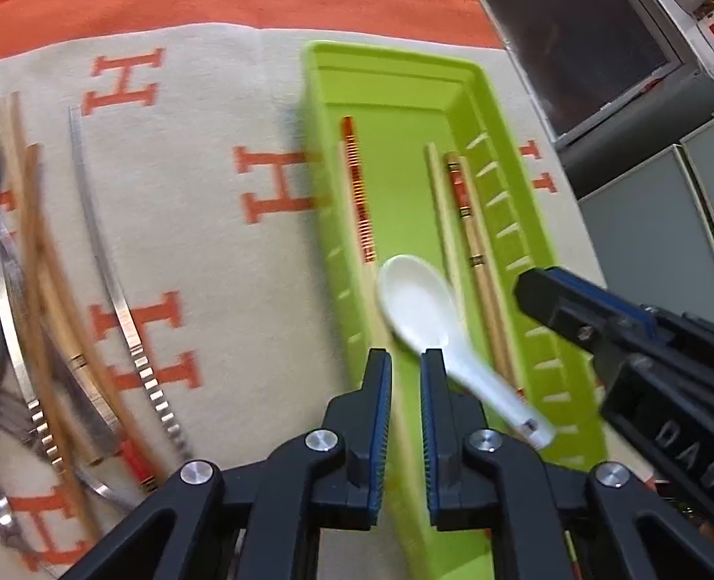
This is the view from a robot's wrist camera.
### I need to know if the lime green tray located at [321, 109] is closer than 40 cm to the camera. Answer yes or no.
yes

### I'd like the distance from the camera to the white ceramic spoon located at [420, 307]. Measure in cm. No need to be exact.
21

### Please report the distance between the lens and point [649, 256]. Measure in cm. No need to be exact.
51

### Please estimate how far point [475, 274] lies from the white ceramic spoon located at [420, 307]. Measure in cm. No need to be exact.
4

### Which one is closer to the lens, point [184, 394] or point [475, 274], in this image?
point [184, 394]

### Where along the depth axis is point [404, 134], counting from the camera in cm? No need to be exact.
24

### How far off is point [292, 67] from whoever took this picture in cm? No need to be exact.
23

